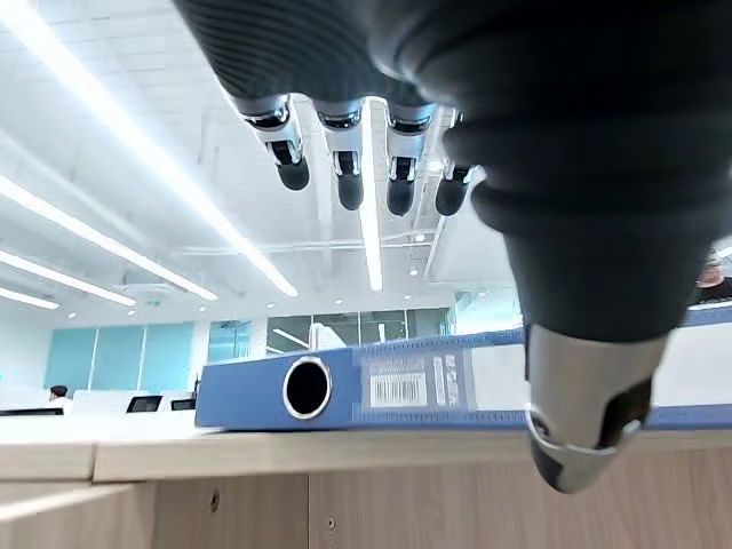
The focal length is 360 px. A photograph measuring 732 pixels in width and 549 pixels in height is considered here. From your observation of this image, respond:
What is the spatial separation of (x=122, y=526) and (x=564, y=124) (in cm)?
19.5

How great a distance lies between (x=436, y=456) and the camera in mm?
139

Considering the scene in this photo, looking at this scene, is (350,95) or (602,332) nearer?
(602,332)

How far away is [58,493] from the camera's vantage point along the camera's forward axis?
12.4 centimetres

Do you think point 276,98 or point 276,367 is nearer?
point 276,98

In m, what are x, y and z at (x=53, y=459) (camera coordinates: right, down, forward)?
(-0.113, 0.058, 0.123)

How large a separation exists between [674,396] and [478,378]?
0.07 meters

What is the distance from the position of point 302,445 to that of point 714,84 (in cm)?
15.2

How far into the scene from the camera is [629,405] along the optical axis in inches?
2.91

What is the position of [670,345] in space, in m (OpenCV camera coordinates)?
(0.111, 0.019, 0.135)

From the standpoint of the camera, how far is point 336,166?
0.17 metres

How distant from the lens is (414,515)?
41.8cm

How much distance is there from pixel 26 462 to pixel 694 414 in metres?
0.23

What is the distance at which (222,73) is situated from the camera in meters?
0.08

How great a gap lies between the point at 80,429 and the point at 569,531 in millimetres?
448

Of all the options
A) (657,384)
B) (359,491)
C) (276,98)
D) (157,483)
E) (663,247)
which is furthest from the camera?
(359,491)

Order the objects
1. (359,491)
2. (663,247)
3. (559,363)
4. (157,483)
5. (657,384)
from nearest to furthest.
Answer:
1. (663,247)
2. (559,363)
3. (657,384)
4. (157,483)
5. (359,491)

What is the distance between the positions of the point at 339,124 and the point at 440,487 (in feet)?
1.34

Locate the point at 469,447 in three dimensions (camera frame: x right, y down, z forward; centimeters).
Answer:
(3.6, 5.8, 13.6)

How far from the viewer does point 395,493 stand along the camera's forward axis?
0.42 meters

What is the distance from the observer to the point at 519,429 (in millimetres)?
133

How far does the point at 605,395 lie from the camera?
73 millimetres

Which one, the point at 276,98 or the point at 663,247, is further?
the point at 276,98
